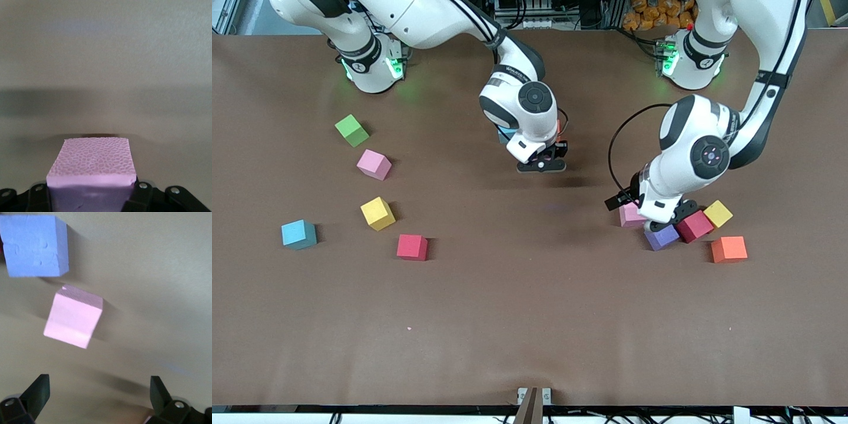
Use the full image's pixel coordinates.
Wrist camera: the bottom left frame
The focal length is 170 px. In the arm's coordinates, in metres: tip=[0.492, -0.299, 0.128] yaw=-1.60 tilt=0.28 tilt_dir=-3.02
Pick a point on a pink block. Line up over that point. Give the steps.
Pink block: pixel (73, 317)
Going straight down, the gripper lands at: (101, 328)
Gap right in the picture ≈ -0.032 m
Gap up in the picture ≈ 0.043 m
Picture right, in the arm's axes = (cos(yaw), sin(yaw)) = (cos(-1.60), sin(-1.60)) = (-0.029, -1.000)
Picture up, in the arm's axes = (-sin(yaw), cos(yaw)) = (1.000, -0.029)
Move = gap right * picture right + gap up * picture up = -0.032 * (-0.029, -1.000) + 0.043 * (1.000, -0.029) = (0.044, 0.031) m
New position = tip + move = (0.492, -0.299) + (0.044, 0.031) = (0.536, -0.268) m
Distance to move = sqrt(0.044^2 + 0.031^2) = 0.054 m
Lined up to begin with (within 0.02 m)? 0.054 >= 0.02, so no
